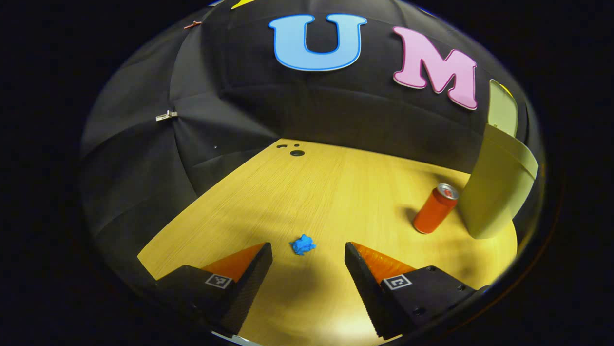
* **the crumpled paper at pixel (x=302, y=245) distance from the point at (x=202, y=185):** 627 mm.
* **camera depth of the can at pixel (x=434, y=209):** 210 mm.
* **farther from viewpoint the point at (x=261, y=263) vs the counter at pixel (x=307, y=192):** The counter at pixel (x=307, y=192).
* **larger camera distance the crumpled paper at pixel (x=302, y=245) or the point at (x=362, y=175):** The point at (x=362, y=175).
